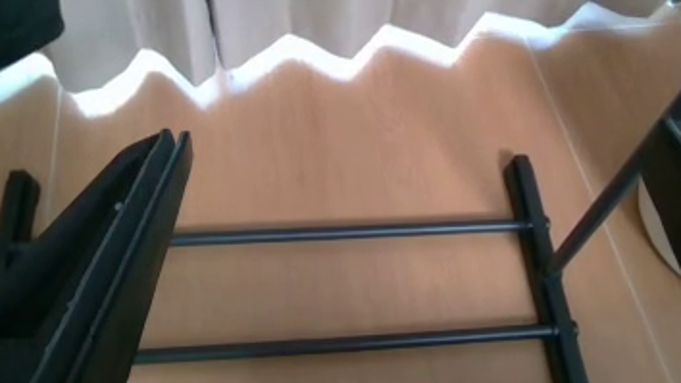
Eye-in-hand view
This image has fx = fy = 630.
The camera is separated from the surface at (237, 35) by 100.9 centimeters.
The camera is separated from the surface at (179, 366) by 83.6 centimeters.
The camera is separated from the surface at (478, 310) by 87.9 centimeters.
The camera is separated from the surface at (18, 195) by 94.5 centimeters.
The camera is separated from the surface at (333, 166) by 101.1 centimeters.
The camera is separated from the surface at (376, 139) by 104.2 centimeters.
